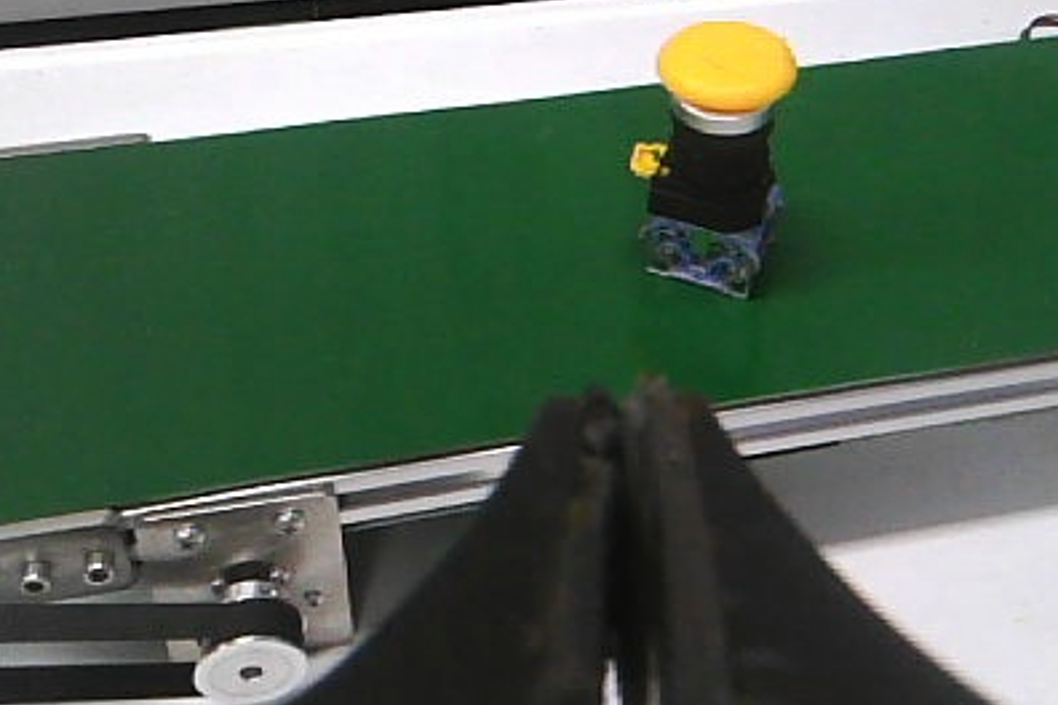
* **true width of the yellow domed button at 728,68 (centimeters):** 4
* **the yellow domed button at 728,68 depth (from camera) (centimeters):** 34
